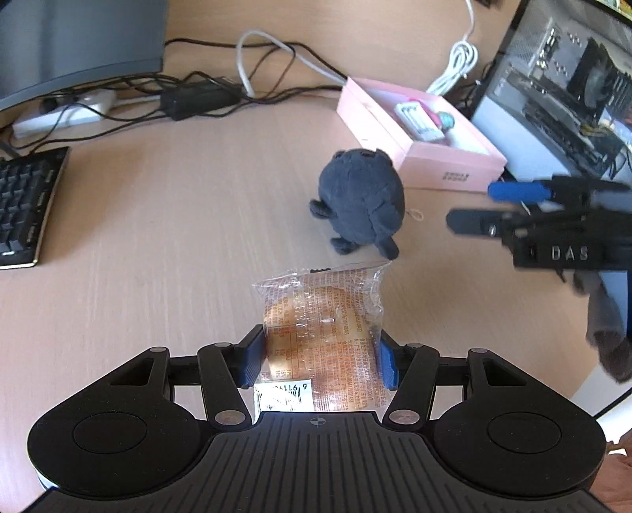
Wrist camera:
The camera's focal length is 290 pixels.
Which one is less deep in the scene, the dark grey plush toy at column 362, row 201 or the wrapped bun at column 320, row 323?
Answer: the wrapped bun
How much distance separates the camera from the spot at column 308, row 60? No need to be exact. Write numbers in words.
Answer: fifteen inches
Which object, the spot at column 271, row 392 or the open pink box at column 445, row 165, has more distance to the camera?
Answer: the open pink box at column 445, row 165
Which one's nearer, the spot at column 412, row 47 or the spot at column 427, row 176?
Answer: the spot at column 427, row 176
If I'm looking through this camera, how far away is the black power brick at column 197, row 98? No need to be exact. Write numbers in words.
Answer: twelve inches
In terms of distance from the camera, does the spot at column 87, row 270 exceed the spot at column 299, row 93?
Answer: no
